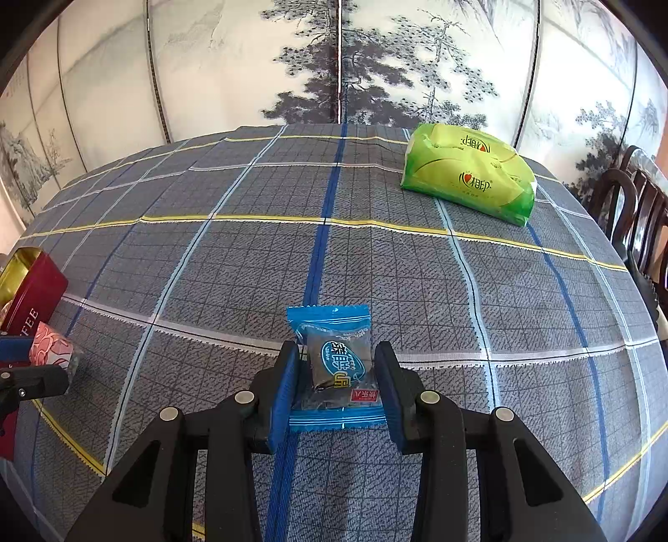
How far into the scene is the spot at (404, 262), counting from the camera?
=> 170 mm
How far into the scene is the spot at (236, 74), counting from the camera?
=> 409 mm
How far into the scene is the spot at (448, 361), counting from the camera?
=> 124 mm
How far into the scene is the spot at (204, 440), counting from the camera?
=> 61 mm
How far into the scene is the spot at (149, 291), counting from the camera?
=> 153 mm
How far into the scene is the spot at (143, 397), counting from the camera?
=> 105 mm
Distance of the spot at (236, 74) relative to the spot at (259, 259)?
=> 546 mm
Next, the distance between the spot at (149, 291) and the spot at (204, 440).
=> 139 mm
